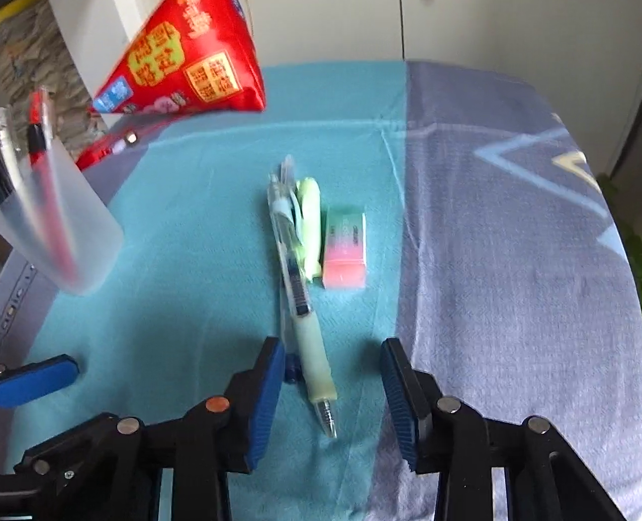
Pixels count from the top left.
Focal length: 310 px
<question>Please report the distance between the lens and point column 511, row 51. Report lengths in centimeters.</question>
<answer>38.3 cm</answer>
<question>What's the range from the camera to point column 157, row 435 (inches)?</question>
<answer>2.5 in</answer>
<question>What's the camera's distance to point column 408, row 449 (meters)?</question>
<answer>0.069 m</answer>
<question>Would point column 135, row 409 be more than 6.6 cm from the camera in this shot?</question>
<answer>yes</answer>
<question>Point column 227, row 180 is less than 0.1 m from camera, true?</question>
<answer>no</answer>
